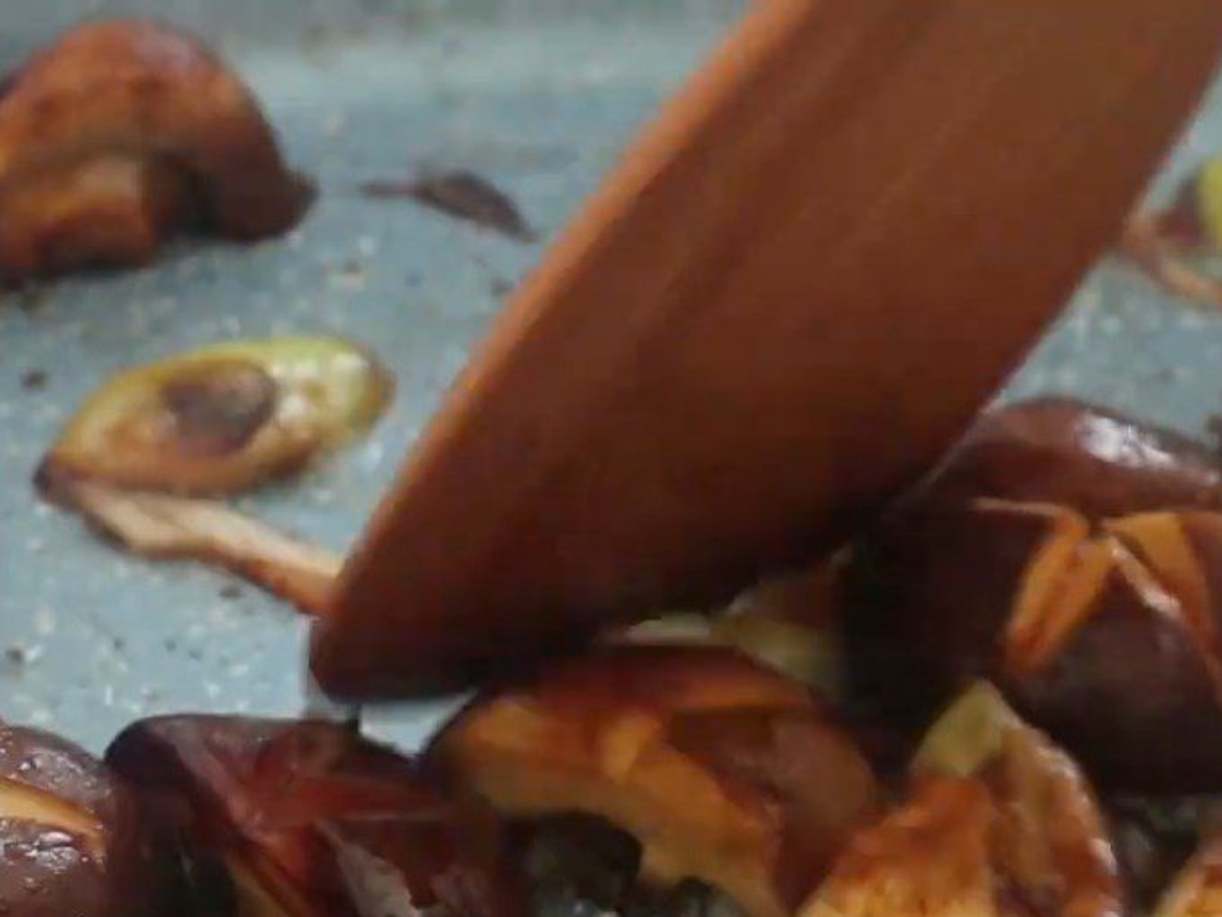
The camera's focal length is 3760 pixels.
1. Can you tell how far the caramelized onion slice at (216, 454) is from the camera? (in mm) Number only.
323
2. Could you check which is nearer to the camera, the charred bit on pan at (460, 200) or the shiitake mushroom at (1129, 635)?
shiitake mushroom
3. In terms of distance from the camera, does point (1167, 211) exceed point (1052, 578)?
yes
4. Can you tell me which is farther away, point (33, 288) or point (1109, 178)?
point (33, 288)
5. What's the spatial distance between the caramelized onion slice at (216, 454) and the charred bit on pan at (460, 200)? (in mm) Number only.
43
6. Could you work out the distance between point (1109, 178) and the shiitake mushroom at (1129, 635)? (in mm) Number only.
35
